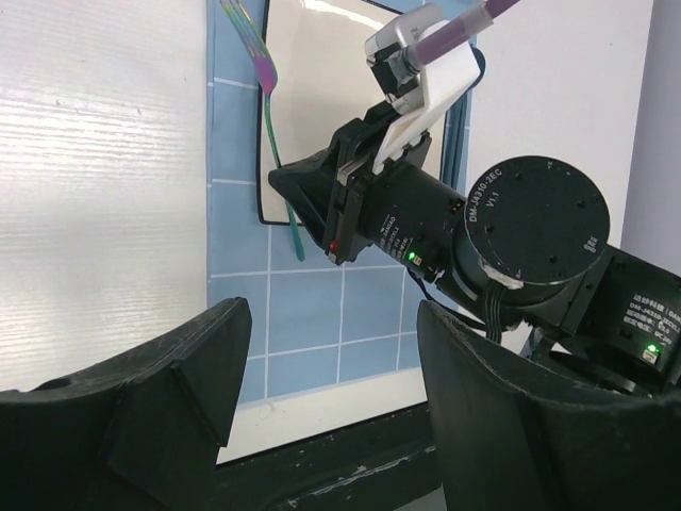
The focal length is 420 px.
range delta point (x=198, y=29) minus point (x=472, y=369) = 24.5 cm
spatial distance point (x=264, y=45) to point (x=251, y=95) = 4.1 cm
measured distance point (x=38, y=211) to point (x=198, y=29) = 18.4 cm
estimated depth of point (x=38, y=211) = 29.3 cm
